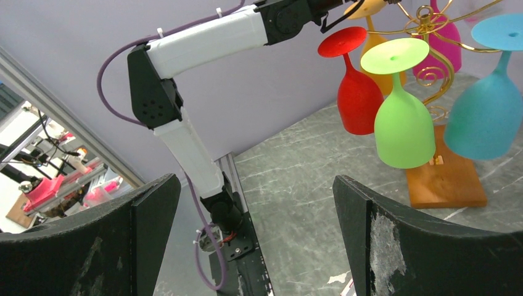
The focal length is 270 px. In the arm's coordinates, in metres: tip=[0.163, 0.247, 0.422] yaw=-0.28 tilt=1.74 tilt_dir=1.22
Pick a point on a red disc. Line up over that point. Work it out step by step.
Red disc: at (343, 41)
Going straight down, the gripper lands: below the image
Error right in the image ≈ 0.102 m
Error up in the image ≈ 0.305 m
Image right, in the arm's axes = (cos(yaw), sin(yaw)) = (cos(-0.28), sin(-0.28)) = (0.961, -0.276)
Image up, in the arm's axes = (-sin(yaw), cos(yaw)) = (0.276, 0.961)
Move = error right × image right + error up × image up = 0.102 × (0.961, -0.276) + 0.305 × (0.276, 0.961) = (0.182, 0.265) m
Goal = tip + move = (0.163, 0.247) + (0.182, 0.265) = (0.345, 0.512) m
Distance to move = √(0.182² + 0.265²) = 0.321 m
Lined up before the move (within 0.02 m)? 0.321 ≥ 0.02, so no
